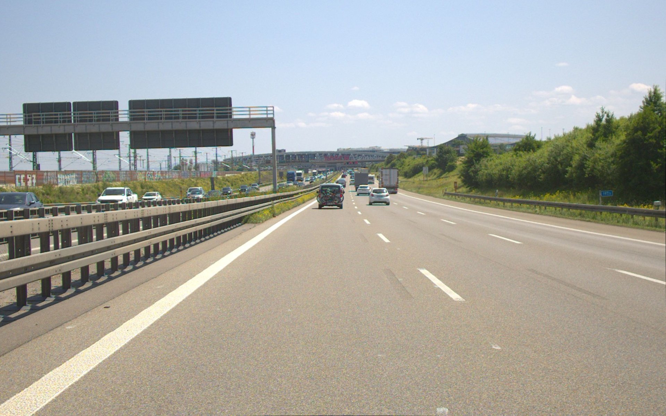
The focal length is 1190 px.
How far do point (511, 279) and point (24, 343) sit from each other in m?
10.4

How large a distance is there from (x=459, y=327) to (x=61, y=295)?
251 inches

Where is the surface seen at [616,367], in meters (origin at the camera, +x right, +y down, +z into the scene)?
(2.47, 1.41, 10.26)

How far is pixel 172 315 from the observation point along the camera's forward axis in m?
14.3

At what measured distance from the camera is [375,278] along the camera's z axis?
20.5 metres

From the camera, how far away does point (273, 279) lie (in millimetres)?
19987

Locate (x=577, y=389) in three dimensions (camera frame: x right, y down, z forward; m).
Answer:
(1.90, 1.42, 9.14)

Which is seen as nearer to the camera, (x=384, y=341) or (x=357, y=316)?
(x=384, y=341)

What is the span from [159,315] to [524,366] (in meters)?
5.41

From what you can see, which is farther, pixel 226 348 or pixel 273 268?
pixel 273 268

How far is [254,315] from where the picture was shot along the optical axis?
14.3 m

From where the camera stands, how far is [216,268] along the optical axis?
2250cm

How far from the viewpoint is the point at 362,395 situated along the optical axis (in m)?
8.84

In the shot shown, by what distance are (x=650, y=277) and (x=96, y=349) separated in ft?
40.4

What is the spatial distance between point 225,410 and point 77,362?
2.59m

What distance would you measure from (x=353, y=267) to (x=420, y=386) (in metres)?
13.8

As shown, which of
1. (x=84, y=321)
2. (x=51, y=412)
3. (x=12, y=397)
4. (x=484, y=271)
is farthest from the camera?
(x=484, y=271)

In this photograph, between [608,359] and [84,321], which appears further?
[84,321]

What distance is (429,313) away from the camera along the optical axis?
577 inches

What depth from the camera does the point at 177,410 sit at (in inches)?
323

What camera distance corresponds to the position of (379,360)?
10.6 m

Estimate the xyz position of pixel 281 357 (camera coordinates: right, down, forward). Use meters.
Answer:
(-0.45, 1.40, 10.90)

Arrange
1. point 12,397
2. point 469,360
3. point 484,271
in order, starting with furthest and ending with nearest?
point 484,271, point 469,360, point 12,397
